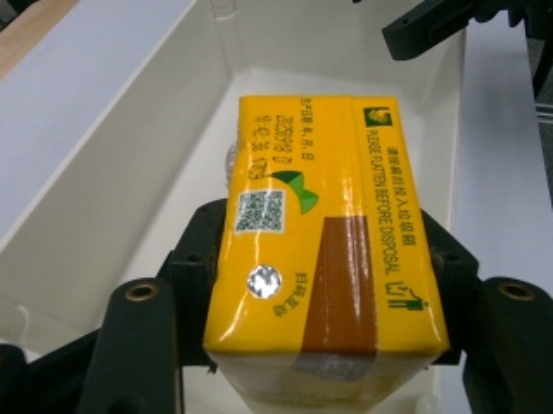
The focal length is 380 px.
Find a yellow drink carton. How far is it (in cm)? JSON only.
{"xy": [325, 259], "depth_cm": 7.4}
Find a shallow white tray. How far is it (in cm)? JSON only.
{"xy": [75, 199], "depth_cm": 20.2}
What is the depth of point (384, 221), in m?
0.08
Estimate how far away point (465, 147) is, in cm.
28.0
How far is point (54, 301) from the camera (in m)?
0.20
